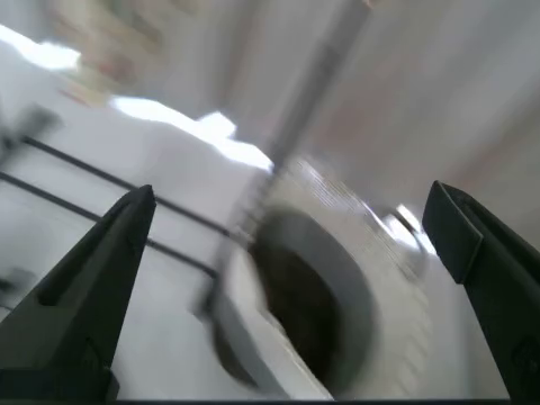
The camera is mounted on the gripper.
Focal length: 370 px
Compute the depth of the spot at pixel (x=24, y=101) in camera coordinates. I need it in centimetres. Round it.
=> 112 cm
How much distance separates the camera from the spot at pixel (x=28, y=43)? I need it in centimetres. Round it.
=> 123 cm
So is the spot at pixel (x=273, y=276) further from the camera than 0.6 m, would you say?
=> Yep
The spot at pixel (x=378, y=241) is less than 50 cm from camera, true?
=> Nope
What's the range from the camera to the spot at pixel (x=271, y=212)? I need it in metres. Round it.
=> 0.96 m
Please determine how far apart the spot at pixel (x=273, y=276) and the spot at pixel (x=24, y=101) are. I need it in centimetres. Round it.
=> 95 cm
